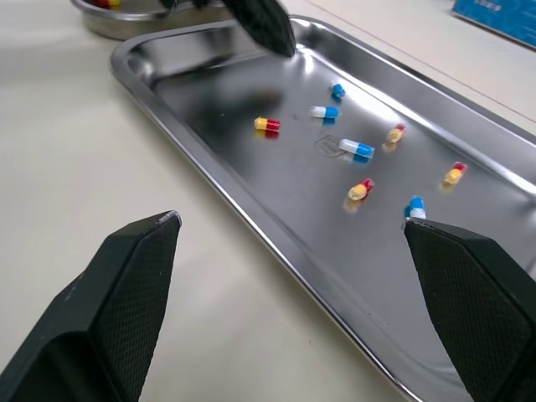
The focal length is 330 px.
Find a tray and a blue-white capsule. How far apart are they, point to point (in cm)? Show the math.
Tray: pixel (203, 81), depth ≈ 25.9 cm
Blue-white capsule: pixel (319, 112), depth ≈ 24.5 cm
Offset in the image plane ≈ 9.4 cm
Depth offset = 25.9 - 24.5 = 1.4 cm
Distance = √(offset in the image plane² + depth offset²) = √(9.4² + 1.4²) = 9.5 cm
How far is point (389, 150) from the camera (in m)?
0.233
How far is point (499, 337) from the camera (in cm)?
6.2
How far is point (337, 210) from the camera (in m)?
0.186
